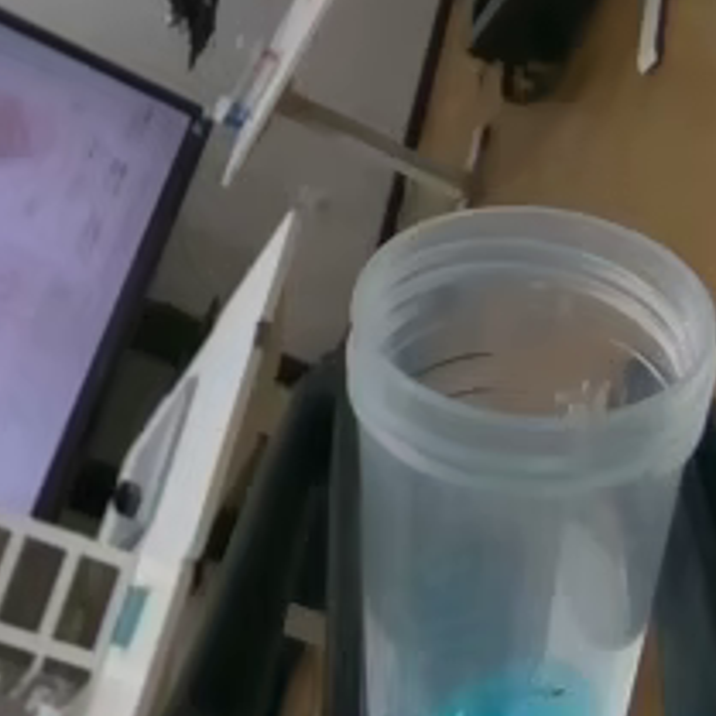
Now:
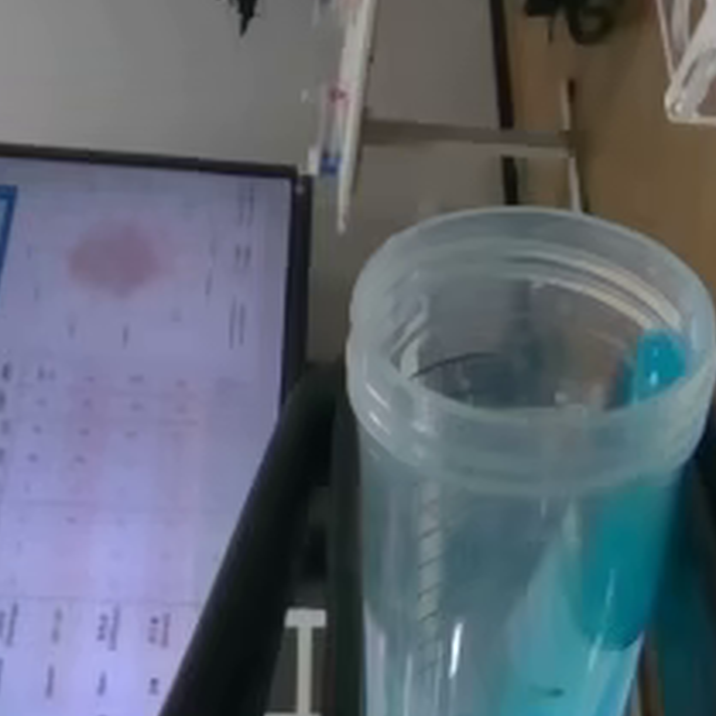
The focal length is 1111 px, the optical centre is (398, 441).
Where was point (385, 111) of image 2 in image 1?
[306, 88]
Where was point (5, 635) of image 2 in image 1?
out of view
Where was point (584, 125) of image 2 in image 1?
[485, 173]
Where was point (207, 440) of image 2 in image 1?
[21, 337]
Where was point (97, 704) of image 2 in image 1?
out of view
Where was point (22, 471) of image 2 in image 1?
out of view
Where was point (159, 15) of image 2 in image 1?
out of view
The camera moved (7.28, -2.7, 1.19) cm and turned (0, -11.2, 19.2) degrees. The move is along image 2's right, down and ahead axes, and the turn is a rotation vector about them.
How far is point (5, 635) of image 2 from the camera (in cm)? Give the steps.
In image 1: out of view, so can't triangulate
Estimated depth ≈ 281.8 cm
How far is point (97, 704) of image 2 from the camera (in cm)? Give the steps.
In image 1: out of view, so can't triangulate
Estimated depth ≈ 276.1 cm
